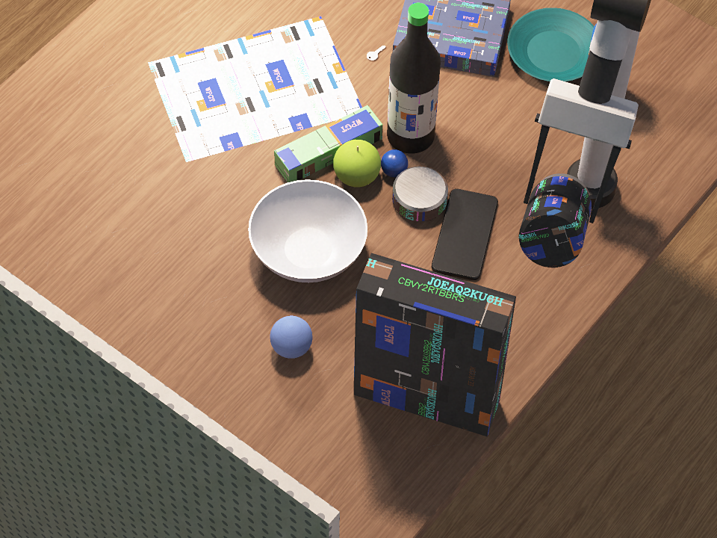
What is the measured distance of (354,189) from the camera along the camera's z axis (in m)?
3.026

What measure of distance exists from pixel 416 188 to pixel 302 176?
0.182 m

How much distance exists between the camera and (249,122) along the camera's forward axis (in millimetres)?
3093

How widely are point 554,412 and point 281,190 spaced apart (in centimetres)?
95.6

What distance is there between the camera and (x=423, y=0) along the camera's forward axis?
125.49 inches

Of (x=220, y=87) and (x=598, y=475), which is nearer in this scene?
(x=220, y=87)

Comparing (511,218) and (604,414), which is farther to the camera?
(604,414)

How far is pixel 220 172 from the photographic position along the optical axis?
3.039 m

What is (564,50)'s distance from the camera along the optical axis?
10.420 feet

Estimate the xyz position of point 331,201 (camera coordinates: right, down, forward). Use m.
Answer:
(-0.041, -0.103, 2.974)

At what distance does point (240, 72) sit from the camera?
3.147m

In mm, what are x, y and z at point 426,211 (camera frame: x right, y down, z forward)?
(104, -88, 2968)

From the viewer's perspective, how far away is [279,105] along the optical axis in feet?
10.207

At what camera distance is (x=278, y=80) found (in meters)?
3.139

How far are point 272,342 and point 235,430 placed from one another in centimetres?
13.9

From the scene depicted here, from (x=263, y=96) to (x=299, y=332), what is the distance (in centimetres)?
48.1
